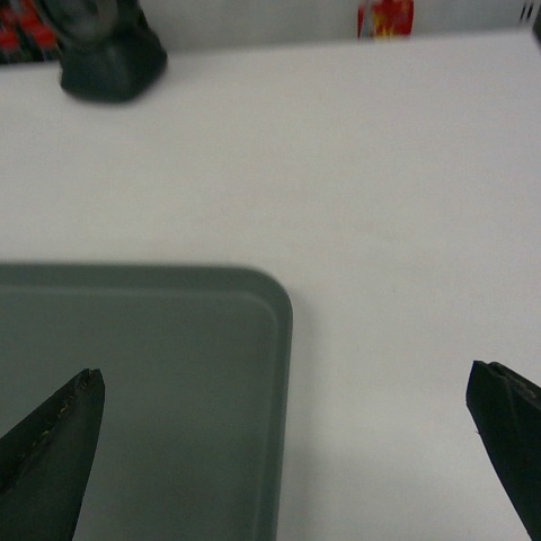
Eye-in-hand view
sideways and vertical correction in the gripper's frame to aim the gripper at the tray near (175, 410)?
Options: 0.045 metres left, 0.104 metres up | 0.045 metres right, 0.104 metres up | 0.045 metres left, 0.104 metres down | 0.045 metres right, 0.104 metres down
0.045 metres left, 0.104 metres down
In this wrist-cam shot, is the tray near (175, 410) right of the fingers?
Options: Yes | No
No
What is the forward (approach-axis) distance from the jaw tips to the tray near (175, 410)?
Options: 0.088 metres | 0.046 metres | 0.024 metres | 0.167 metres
0.088 metres
